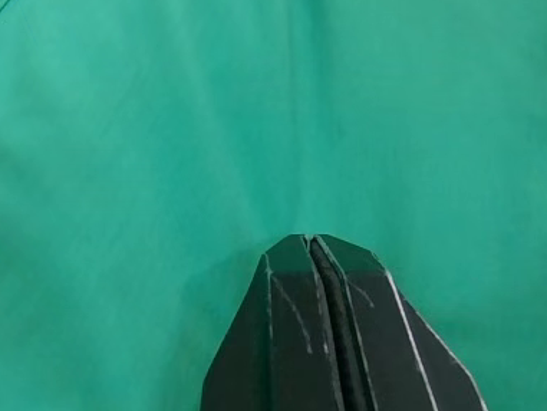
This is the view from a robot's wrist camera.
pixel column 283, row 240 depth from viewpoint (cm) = 8.4
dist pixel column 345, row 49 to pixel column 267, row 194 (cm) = 3.8
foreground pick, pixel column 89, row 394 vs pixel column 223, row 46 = pixel column 89, row 394
